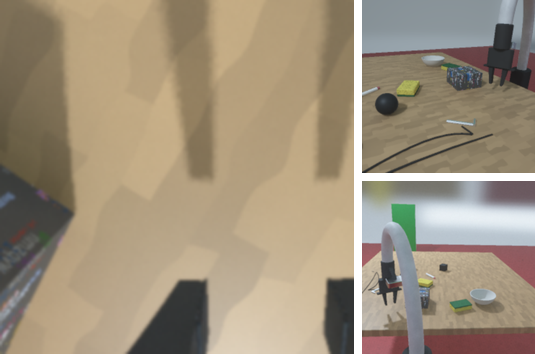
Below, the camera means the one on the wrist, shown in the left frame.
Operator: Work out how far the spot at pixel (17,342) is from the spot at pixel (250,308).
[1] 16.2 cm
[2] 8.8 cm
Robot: 2
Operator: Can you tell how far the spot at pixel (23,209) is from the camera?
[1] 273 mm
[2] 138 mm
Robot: 2
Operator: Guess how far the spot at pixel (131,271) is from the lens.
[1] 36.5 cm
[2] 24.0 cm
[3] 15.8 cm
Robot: 3
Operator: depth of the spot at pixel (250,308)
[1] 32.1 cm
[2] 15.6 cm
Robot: 2
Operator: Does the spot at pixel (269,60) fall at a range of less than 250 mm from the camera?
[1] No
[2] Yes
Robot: 2
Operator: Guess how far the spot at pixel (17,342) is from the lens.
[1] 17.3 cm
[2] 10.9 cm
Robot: 1
